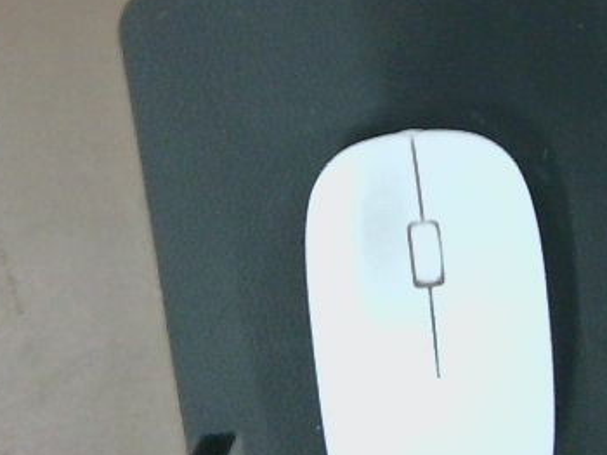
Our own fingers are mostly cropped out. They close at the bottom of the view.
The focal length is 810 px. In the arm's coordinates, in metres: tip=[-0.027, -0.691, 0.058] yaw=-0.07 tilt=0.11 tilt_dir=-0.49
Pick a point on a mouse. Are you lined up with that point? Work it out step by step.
Mouse: pixel (429, 315)
Going straight down, the gripper lands at: (456, 371)
Gap right in the picture ≈ -0.006 m
Gap up in the picture ≈ 0.016 m
Picture right, in the arm's axes = (cos(yaw), sin(yaw)) = (cos(-0.07), sin(-0.07)) = (0.998, -0.070)
Picture up, in the arm's axes = (-sin(yaw), cos(yaw)) = (0.070, 0.998)
Move = gap right * picture right + gap up * picture up = -0.006 * (0.998, -0.070) + 0.016 * (0.070, 0.998) = (-0.005, 0.016) m
New position = tip + move = (-0.027, -0.691) + (-0.005, 0.016) = (-0.032, -0.675) m
Length of the move = sqrt((-0.005)^2 + 0.016^2) = 0.017 m
Lined up (within 0.02 m)? 0.017 < 0.02, so yes
